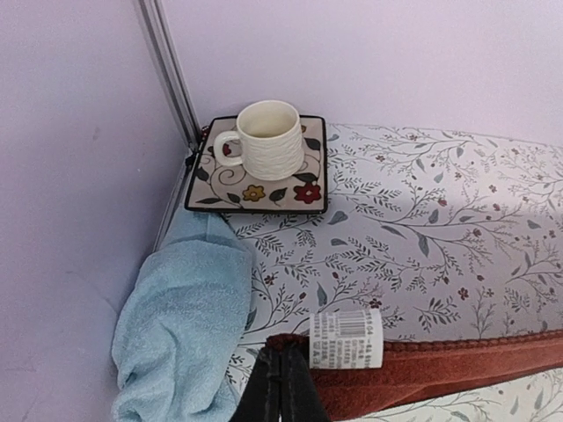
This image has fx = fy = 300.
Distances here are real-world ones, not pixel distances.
### Can you measure pixel (403, 376) to pixel (178, 315)? Round it.
My estimate is 27 centimeters.

### From the viewpoint of this shot, is pixel (376, 119) under 100 centimeters away?
Yes

### I want to know how far pixel (113, 334) is from the camera. Round it.
Estimated at 34 centimeters.

### How far is pixel (18, 214) from me, looking through this camera? Round it.
Roughly 20 centimeters.

